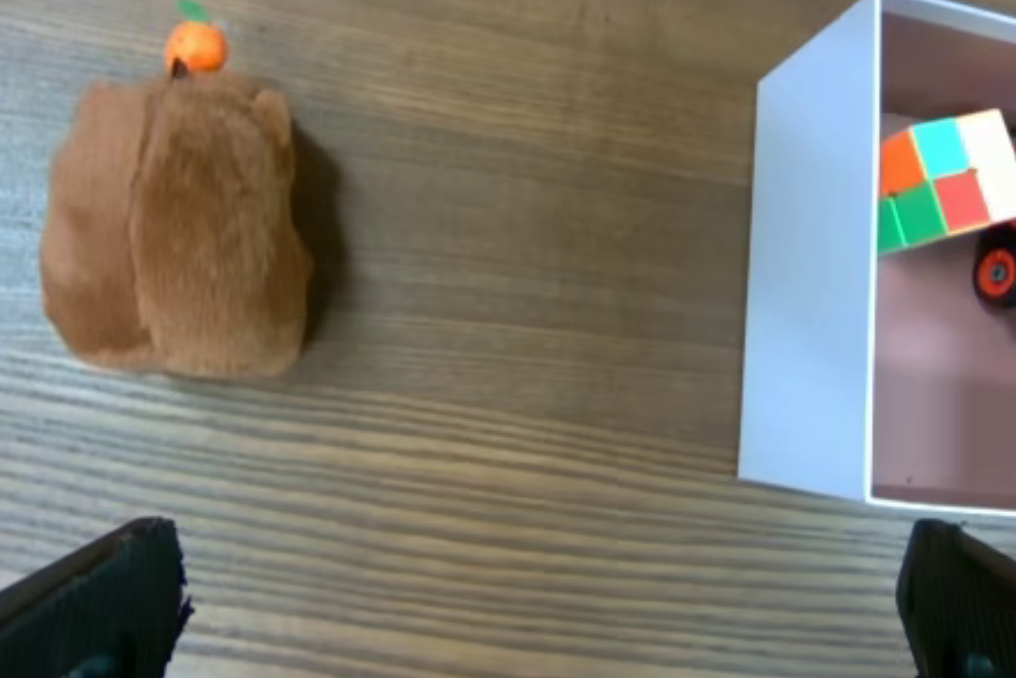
[request] With two side-by-side cameras at this spot, which would have the smaller pixel offset between views: the brown plush toy or the coloured cube @ 952,183?
[reply] The coloured cube
[request] To carry the coloured cube @ 952,183 over to the brown plush toy, should the arm head toward the left side of the frame?
[reply] Yes
[request] Assuming grippers parked at each side edge of the image and the closer one picks things up, will the left gripper pick up the coloured cube @ 952,183?
[reply] No
[request] Which of the coloured cube @ 952,183 or the brown plush toy would a ball rolled straight from the camera at constant speed hit first, if aimed at each in turn?
[reply] The brown plush toy
